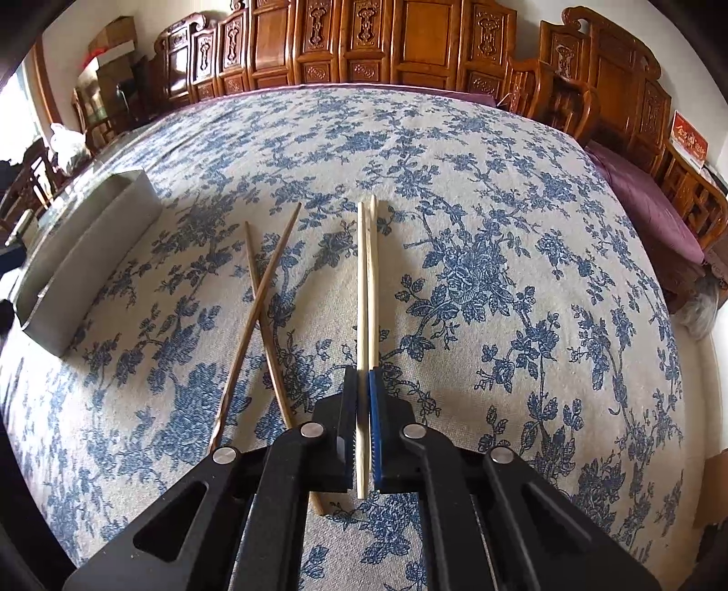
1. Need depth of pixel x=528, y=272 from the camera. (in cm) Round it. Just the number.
17
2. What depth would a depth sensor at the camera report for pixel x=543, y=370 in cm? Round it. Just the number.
13
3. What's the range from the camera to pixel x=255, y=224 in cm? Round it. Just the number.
21
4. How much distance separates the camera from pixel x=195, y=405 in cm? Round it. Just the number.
13
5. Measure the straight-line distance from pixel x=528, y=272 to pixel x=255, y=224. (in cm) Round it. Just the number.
21
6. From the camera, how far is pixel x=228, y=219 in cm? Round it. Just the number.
21
